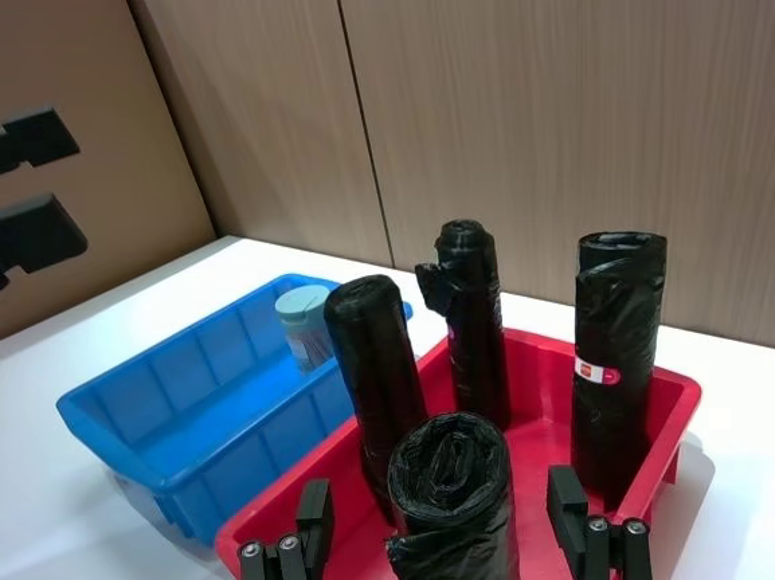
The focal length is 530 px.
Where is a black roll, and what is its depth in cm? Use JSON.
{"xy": [622, 265], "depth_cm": 27.0}
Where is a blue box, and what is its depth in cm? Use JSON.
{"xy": [202, 419], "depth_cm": 47.4}
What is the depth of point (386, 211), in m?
0.65
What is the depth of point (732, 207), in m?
0.41
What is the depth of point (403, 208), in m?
0.63
